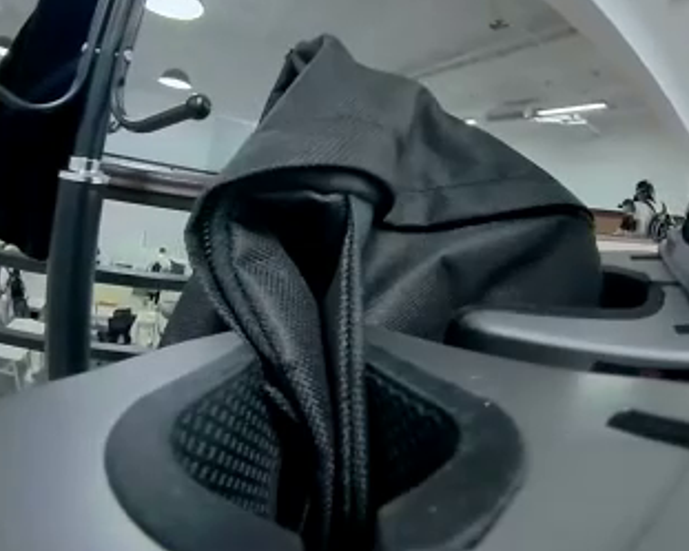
Need to know if the spot at pixel <475, 186> is further from the camera than the rack at <27, 100>. Return a boolean. False
Give me the depth of the spot at pixel <202, 58>. [meters] 3.83
Am I right that the spot at pixel <453, 215> is closer to the camera than the spot at pixel <563, 80>, or not? Return a boolean. True
Is the camera closer to the spot at pixel <76, 32> than to the spot at pixel <382, 21>? Return a boolean. True
Need depth of the spot at pixel <410, 3> from the camera. [meters] 2.97
Give an estimate of the distance between the spot at pixel <410, 3> and the rack at <27, 100>. [meters] 4.17
